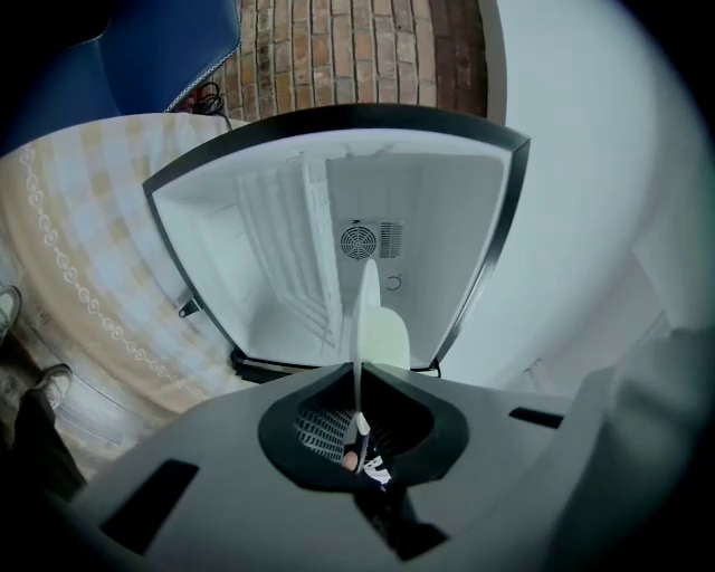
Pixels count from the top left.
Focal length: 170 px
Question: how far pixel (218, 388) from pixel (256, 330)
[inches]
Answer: 6.7 inches

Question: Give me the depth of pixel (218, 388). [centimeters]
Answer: 28.8 centimeters

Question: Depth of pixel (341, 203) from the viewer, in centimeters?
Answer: 32.9 centimeters

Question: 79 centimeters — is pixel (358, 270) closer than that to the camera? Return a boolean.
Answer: true

